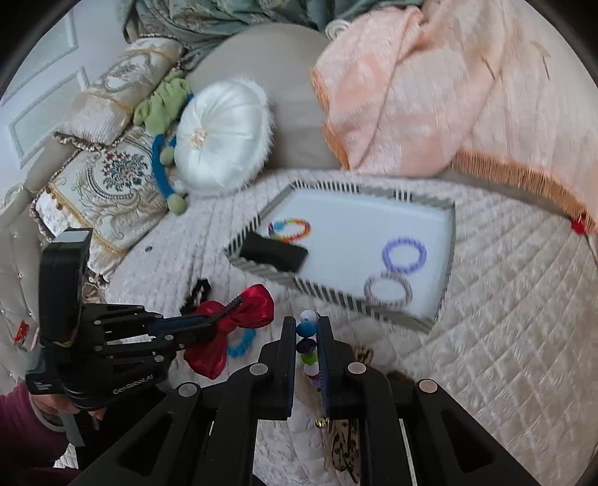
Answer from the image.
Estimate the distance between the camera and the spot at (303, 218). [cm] 42.9
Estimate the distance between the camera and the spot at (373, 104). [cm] 38.5
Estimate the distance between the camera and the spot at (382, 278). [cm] 29.4
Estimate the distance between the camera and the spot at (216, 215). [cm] 54.5
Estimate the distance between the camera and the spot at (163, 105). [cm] 61.4
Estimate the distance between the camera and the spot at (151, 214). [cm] 62.4
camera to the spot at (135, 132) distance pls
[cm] 59.4
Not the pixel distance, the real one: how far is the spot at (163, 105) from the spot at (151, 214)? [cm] 45.3
